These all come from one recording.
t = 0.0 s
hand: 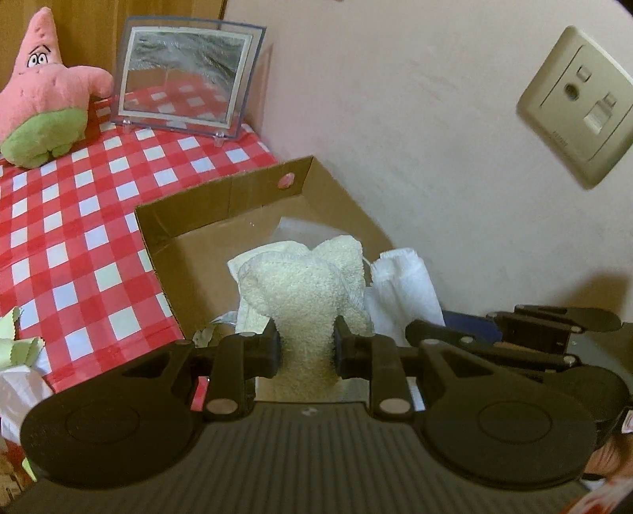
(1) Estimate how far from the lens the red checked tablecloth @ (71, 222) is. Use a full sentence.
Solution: The red checked tablecloth @ (71, 222) appears at a camera distance of 0.263 meters.
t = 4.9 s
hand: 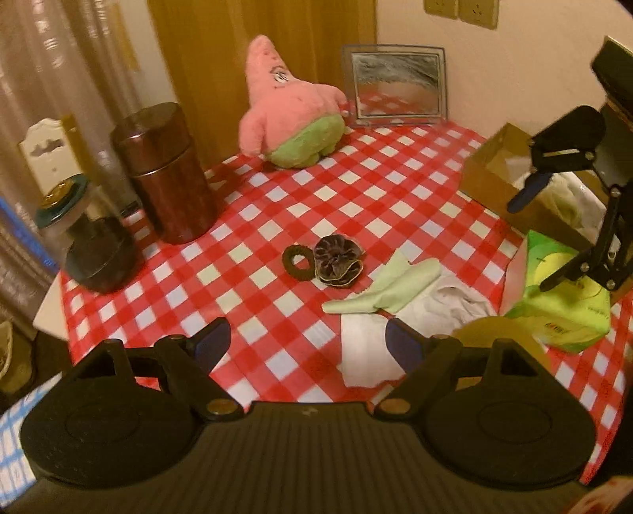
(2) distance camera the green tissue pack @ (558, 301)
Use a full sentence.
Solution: Looking through the camera, the green tissue pack @ (558, 301) is about 0.213 meters away.
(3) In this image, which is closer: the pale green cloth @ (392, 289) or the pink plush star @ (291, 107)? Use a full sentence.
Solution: Looking at the pale green cloth @ (392, 289) and the pink plush star @ (291, 107), the camera sits closer to the pale green cloth.
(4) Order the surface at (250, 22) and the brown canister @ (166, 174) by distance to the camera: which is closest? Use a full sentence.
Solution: Measured from the camera, the closer of the surface at (250, 22) and the brown canister @ (166, 174) is the brown canister @ (166, 174).
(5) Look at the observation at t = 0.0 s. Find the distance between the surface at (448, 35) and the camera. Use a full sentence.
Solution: From where the picture was taken, the surface at (448, 35) is about 0.172 meters away.
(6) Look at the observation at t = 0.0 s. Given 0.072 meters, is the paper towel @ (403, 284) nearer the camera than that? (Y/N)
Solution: N
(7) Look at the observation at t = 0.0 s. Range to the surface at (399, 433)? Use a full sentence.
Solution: The depth of the surface at (399, 433) is 0.051 meters.
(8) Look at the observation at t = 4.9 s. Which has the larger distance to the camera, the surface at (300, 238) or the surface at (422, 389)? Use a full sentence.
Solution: Measured from the camera, the farther of the surface at (300, 238) and the surface at (422, 389) is the surface at (300, 238).
